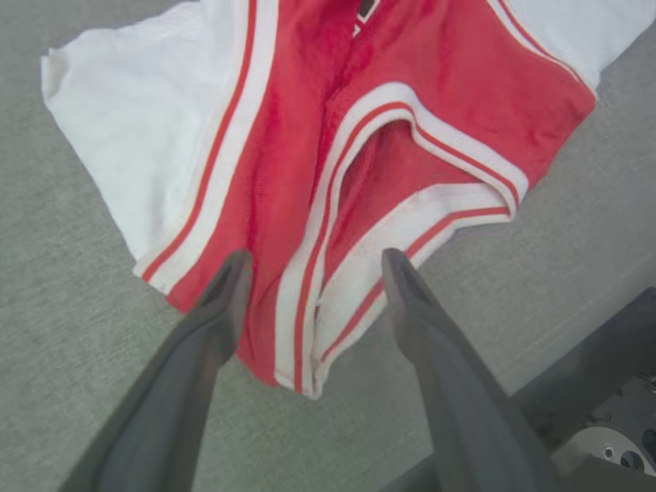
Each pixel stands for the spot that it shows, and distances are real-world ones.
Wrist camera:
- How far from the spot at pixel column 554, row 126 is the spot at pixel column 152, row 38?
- 22.0 centimeters
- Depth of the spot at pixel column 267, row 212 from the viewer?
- 14.3 centimeters
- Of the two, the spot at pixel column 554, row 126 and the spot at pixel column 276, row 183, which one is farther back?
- the spot at pixel column 554, row 126
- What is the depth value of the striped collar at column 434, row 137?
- 16.0 centimeters
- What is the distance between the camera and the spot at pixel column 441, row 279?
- 15.9 centimeters
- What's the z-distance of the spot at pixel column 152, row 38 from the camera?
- 17.4 centimeters
